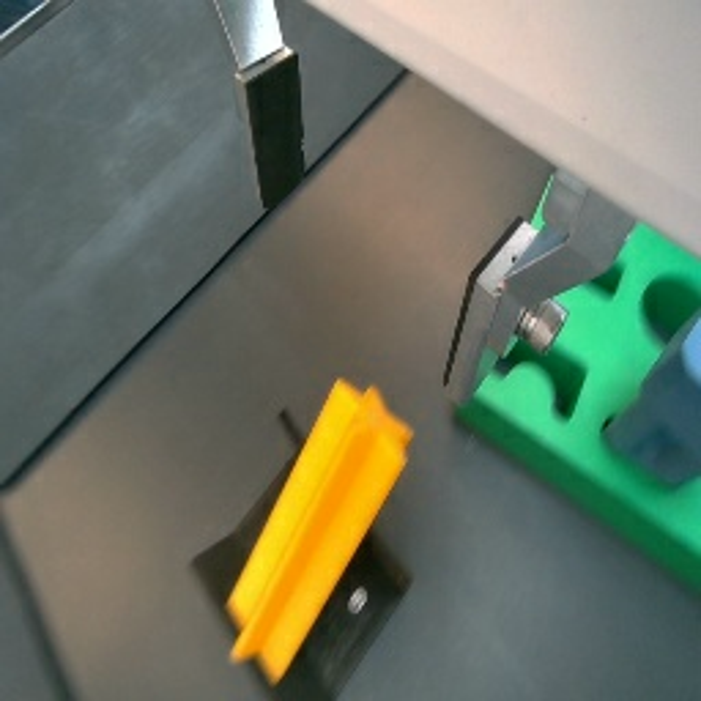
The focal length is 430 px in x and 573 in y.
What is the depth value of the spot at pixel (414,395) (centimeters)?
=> Somewhere near 37.0 centimeters.
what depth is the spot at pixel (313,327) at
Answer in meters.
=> Somewhere near 0.401 meters.
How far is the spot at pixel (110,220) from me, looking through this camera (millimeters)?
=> Close to 386 millimeters.
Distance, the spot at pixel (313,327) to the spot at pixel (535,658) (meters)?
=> Best guess: 0.263 meters.
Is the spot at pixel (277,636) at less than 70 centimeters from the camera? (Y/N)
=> Y
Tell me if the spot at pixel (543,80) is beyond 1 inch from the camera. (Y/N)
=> Y
